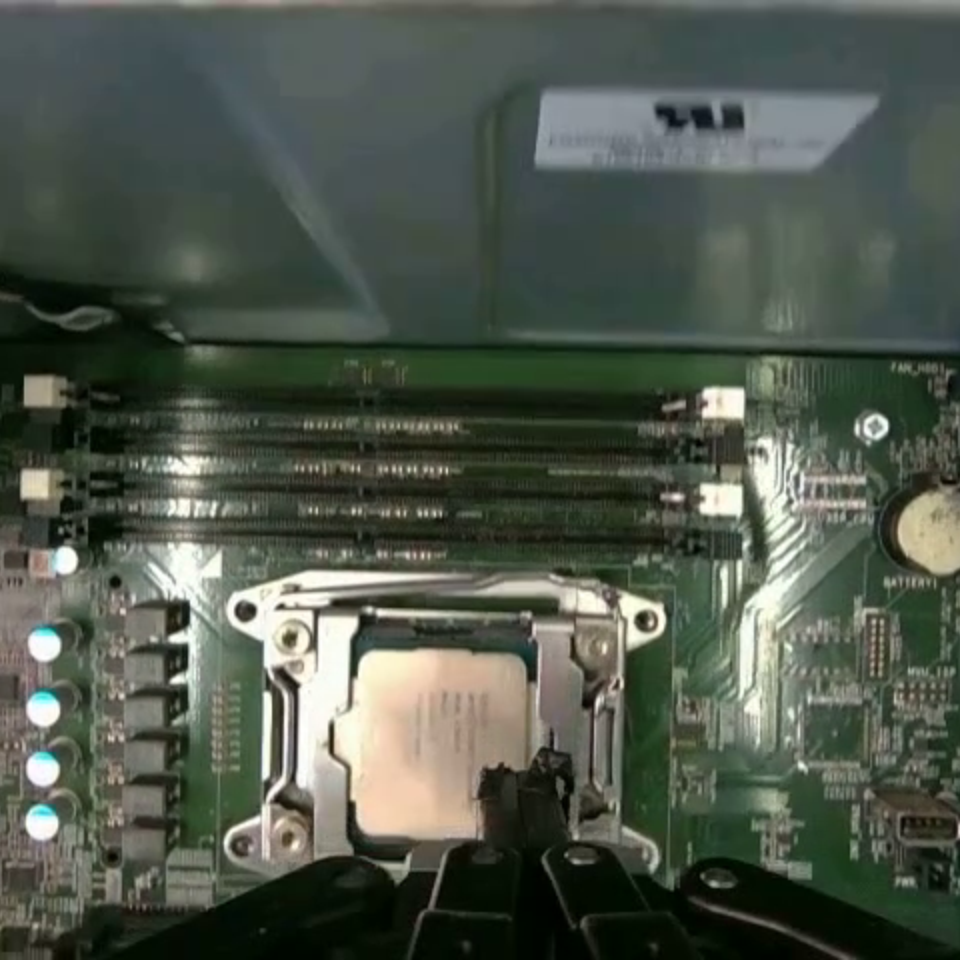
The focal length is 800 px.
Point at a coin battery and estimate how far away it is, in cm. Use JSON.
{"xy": [937, 527], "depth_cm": 18.1}
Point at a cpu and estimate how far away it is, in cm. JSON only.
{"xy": [433, 733], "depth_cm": 18.0}
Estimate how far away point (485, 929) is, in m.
0.087
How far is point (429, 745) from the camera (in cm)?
18.0
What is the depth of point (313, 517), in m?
0.187
